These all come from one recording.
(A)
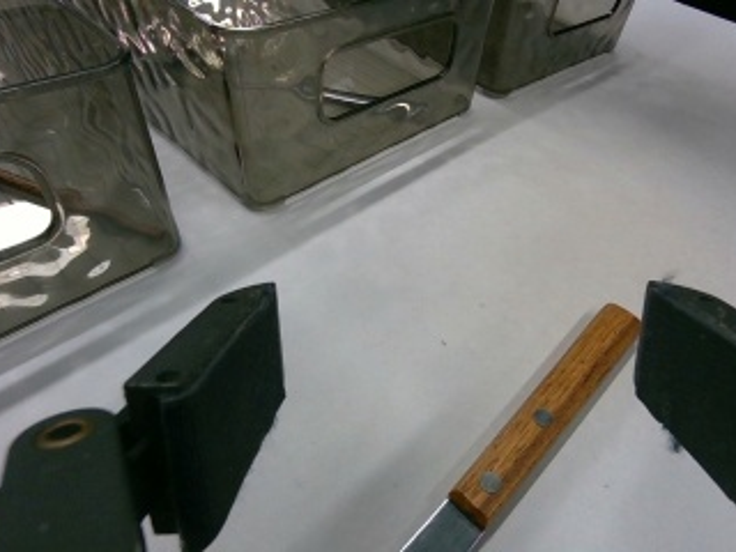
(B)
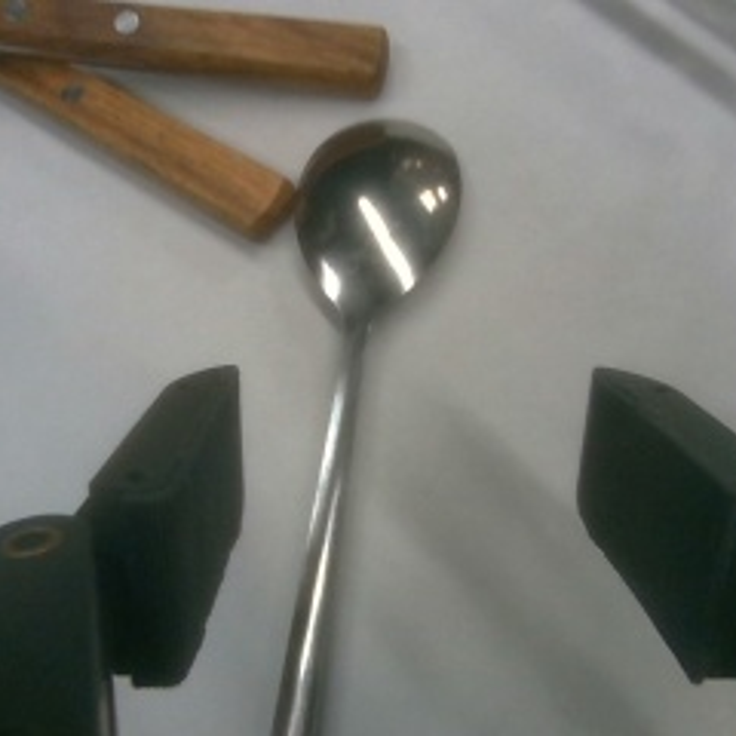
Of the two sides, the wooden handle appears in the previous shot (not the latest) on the right.
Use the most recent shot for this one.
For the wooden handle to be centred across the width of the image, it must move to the right.
